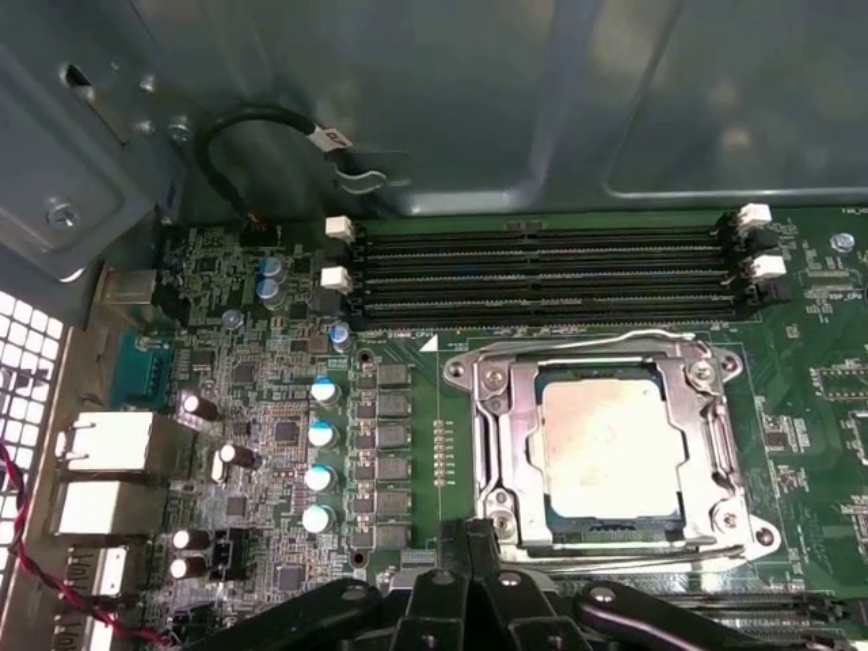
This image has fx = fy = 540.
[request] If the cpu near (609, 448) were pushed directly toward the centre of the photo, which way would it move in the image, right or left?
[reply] left
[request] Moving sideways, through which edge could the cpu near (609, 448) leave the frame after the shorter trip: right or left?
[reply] right
